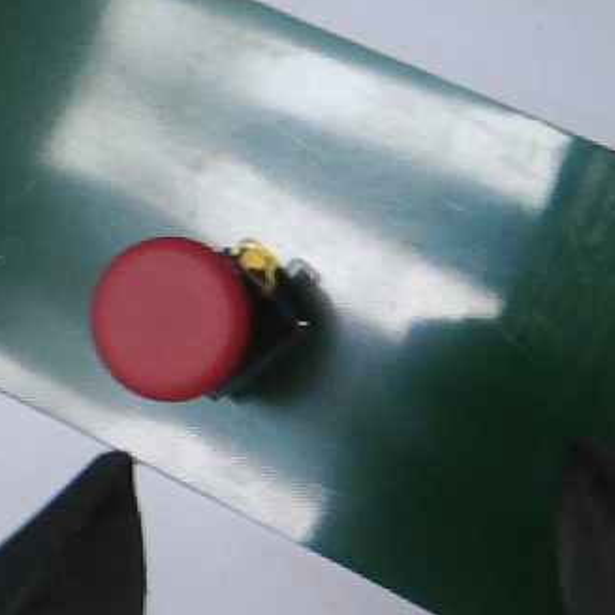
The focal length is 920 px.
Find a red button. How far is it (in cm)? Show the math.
Location: (170, 299)
Opposite edges: (171, 237), (171, 399)
Size in the image = 399 - 237 = 162 px
True size ≈ 3.7 cm
Distance = focal length · true size / size in the image = 920 · 3.7 / 162 = 21.0 cm
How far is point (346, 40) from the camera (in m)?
0.287
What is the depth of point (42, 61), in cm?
30.1
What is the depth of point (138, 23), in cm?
29.7
